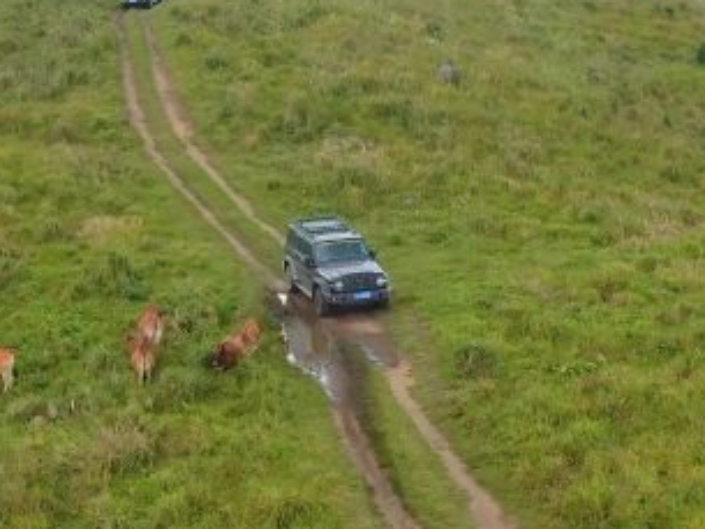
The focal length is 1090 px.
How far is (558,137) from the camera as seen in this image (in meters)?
37.8

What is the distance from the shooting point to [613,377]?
64.5 feet

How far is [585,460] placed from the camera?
1701cm

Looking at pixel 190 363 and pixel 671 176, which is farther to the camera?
pixel 671 176

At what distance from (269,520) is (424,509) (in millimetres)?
2347

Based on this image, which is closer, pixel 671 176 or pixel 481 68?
pixel 671 176

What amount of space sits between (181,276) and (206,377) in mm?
5667

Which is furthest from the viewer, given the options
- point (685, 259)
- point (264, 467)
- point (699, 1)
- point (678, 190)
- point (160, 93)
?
point (699, 1)

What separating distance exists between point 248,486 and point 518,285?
10426 millimetres

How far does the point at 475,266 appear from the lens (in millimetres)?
26863

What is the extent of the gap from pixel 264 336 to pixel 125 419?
474 centimetres

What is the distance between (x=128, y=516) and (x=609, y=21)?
4952cm

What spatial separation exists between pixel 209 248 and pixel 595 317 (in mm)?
10028

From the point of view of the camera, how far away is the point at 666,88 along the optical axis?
45593mm

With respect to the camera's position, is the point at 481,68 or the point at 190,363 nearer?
the point at 190,363

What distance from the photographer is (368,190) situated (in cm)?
3255

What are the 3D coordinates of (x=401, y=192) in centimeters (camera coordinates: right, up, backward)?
(141, 213, -3239)

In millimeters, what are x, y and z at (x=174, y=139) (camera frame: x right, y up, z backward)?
(-6246, 4374, -37713)

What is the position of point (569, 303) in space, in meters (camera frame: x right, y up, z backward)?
(4.54, -0.80, -23.51)

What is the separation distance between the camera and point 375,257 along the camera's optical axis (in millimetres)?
26751

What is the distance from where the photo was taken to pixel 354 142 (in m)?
36.1

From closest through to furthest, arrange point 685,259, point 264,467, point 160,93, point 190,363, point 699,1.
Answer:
point 264,467, point 190,363, point 685,259, point 160,93, point 699,1

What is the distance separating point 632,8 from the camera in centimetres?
6222
